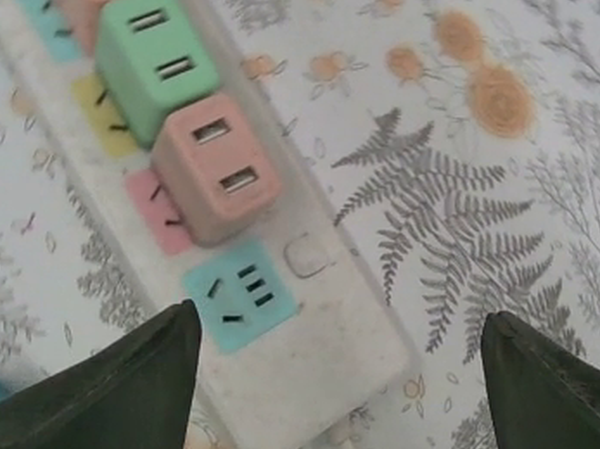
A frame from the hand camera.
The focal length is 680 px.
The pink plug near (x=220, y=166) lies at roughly 220 mm from the camera.
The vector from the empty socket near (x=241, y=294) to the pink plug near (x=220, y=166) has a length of 59 mm.
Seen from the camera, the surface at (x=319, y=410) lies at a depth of 256 mm.
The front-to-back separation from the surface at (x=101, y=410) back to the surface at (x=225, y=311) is 164 mm.
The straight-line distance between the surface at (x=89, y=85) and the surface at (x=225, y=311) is 100 mm.
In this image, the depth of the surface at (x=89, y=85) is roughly 262 mm.
